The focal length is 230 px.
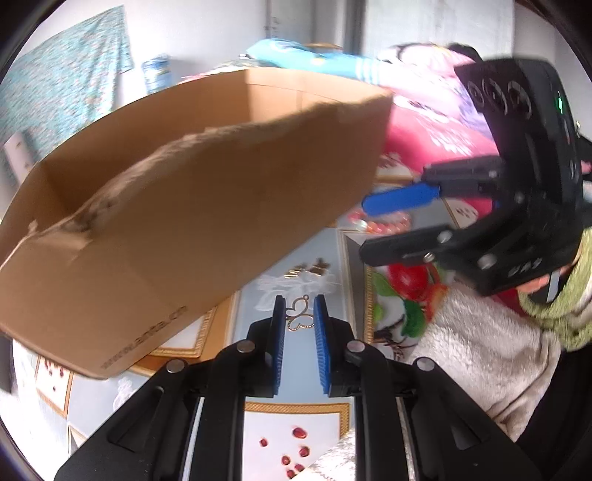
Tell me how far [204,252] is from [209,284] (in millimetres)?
27

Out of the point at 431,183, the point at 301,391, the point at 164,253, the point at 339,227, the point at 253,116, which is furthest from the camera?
the point at 253,116

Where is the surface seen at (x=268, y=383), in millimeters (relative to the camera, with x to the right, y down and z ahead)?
(-9, 44, 65)

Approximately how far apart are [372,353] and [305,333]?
6.7 centimetres

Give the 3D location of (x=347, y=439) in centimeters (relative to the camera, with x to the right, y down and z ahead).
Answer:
(2.8, 10.5, 9.1)

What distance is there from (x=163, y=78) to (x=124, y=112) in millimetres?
1804

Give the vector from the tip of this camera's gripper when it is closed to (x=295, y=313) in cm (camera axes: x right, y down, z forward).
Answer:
(-0.1, 0.6, 1.1)

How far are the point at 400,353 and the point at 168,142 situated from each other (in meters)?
0.317

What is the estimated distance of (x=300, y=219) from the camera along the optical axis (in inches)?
6.02

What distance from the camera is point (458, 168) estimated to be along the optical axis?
0.132m

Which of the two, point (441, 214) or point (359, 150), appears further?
point (441, 214)

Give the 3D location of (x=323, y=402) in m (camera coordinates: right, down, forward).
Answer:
(0.015, 0.085, 0.106)

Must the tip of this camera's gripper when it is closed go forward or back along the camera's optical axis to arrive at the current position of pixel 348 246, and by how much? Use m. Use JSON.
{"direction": "forward", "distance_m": 0.049}

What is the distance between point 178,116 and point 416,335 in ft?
1.066

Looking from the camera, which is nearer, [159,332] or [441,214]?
[159,332]

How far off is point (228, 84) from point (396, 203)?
0.255 metres

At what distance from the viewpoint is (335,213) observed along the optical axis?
18.6cm

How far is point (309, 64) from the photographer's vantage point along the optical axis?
56.9 centimetres

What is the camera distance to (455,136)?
311 mm

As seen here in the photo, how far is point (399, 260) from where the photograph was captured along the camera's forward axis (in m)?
0.113

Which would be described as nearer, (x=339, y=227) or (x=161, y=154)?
(x=161, y=154)

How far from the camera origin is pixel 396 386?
0.061m

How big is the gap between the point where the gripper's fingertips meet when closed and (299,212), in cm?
6.1

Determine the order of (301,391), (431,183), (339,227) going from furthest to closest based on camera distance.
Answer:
(339,227), (431,183), (301,391)

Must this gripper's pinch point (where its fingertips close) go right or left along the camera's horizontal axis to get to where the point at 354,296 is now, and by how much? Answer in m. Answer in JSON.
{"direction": "right", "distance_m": 0.040}

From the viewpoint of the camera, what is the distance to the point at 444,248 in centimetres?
9.0

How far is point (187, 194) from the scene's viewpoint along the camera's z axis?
79mm
